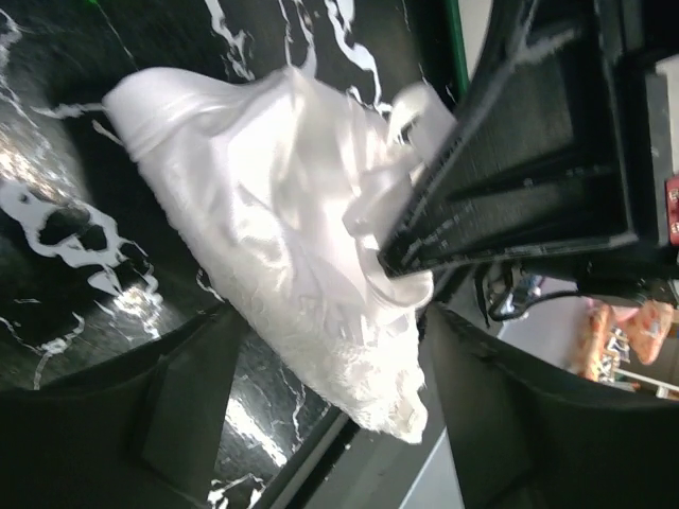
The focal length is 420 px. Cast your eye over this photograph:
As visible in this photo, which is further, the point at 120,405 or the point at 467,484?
the point at 467,484

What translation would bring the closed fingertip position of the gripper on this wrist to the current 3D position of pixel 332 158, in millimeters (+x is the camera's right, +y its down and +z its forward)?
(-1, -57, 7)

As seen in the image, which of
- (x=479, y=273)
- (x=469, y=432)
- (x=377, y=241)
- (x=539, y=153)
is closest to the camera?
(x=469, y=432)

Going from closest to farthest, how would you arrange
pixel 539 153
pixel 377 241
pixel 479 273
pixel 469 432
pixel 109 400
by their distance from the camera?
pixel 109 400 < pixel 469 432 < pixel 539 153 < pixel 377 241 < pixel 479 273

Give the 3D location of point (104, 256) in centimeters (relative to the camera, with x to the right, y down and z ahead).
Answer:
(-8.8, -0.1, 15.2)

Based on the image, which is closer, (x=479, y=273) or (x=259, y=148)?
(x=259, y=148)

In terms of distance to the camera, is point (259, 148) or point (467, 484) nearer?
point (467, 484)

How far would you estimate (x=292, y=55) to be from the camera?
7.81 inches

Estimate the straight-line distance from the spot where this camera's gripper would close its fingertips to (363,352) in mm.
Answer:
19

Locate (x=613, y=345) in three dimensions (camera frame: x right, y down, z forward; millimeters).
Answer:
(560, 178, 841)

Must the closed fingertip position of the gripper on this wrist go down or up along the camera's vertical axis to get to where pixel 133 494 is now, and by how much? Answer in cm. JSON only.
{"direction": "down", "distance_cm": 2.5}

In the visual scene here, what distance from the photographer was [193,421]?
0.339 feet

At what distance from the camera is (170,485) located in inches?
3.54

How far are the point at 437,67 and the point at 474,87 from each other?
186mm

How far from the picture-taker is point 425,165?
14.5 cm

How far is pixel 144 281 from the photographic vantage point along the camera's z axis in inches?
6.50

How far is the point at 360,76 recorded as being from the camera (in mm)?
234

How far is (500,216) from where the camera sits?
0.139m

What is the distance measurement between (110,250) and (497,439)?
143 millimetres

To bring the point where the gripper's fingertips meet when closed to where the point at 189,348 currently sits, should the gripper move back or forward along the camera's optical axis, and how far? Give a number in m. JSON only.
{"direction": "back", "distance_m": 0.050}

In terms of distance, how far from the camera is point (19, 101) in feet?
0.415

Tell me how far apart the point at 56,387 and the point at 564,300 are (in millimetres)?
727

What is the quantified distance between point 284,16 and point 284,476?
0.252 m

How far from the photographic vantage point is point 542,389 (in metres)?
0.075

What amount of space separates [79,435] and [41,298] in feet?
0.345

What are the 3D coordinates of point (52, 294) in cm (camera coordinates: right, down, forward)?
(-10.0, 1.2, 14.2)

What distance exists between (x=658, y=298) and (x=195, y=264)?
0.377m
